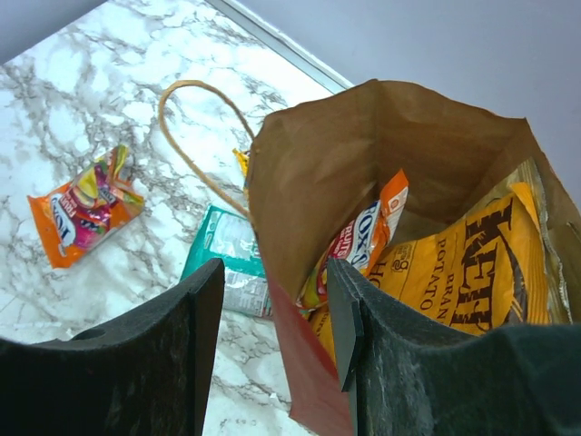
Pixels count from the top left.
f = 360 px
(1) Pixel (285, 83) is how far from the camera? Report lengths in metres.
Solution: 0.611 metres
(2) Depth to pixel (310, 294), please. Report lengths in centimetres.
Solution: 38.9 centimetres
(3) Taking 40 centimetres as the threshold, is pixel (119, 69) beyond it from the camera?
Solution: yes
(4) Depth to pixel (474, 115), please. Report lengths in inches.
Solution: 10.7 inches
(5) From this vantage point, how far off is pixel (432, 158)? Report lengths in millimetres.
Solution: 360 millimetres
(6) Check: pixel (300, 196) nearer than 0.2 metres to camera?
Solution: no
